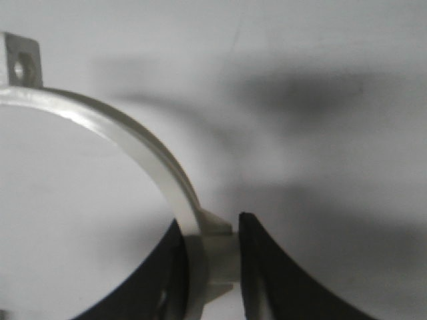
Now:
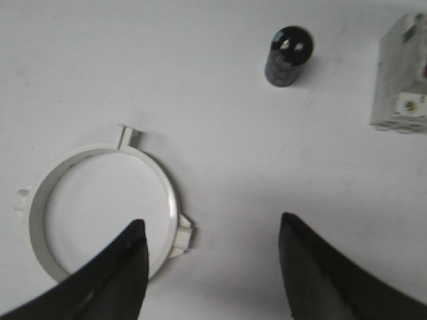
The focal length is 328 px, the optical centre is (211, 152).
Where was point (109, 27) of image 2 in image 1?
out of view
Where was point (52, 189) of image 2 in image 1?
out of view
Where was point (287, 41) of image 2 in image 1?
out of view
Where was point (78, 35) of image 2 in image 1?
out of view
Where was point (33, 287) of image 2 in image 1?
out of view
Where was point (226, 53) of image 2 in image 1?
out of view
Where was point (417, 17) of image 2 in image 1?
out of view
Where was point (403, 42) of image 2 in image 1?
out of view
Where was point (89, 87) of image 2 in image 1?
out of view
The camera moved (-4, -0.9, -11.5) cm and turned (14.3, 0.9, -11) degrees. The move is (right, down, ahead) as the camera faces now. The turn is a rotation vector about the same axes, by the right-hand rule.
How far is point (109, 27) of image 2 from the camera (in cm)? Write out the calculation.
Same point in image 1: out of view, so can't triangulate
Estimated depth ≈ 29.4 cm
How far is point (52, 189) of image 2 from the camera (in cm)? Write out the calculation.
Same point in image 1: out of view, so can't triangulate
Estimated depth ≈ 27.3 cm
